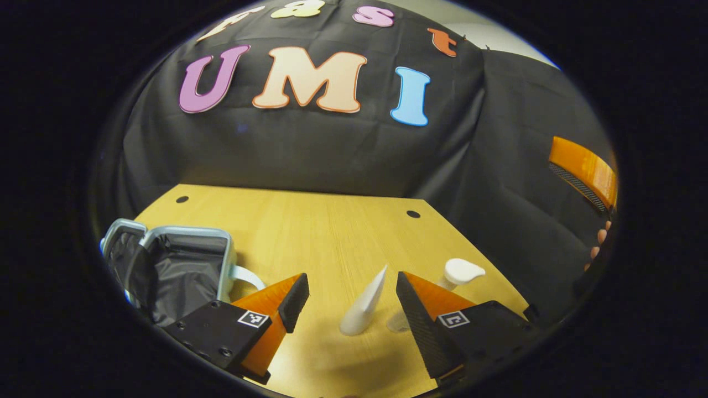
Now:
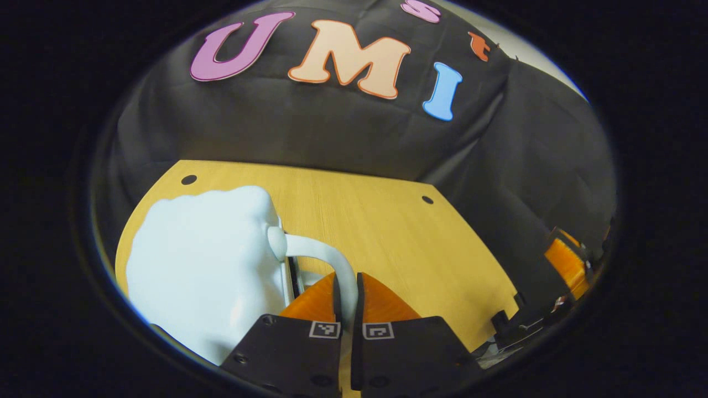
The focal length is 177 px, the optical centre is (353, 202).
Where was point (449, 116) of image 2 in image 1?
[423, 121]
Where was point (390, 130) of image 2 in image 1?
[360, 145]
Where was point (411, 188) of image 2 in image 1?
[395, 204]
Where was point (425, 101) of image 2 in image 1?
[393, 109]
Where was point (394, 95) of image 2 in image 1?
[356, 108]
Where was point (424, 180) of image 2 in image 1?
[414, 195]
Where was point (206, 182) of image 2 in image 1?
[196, 201]
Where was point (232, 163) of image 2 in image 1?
[220, 187]
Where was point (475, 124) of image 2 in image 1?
[458, 126]
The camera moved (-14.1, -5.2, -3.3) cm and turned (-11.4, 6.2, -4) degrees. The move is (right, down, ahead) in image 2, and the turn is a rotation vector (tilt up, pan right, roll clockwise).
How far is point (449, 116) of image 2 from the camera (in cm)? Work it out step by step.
Same point in image 1: (423, 121)
Lens distortion: too large to triangulate
Estimated depth ~ 54.7 cm
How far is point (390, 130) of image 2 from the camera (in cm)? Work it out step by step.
Same point in image 1: (360, 145)
Lens distortion: too large to triangulate
Estimated depth ~ 55.0 cm
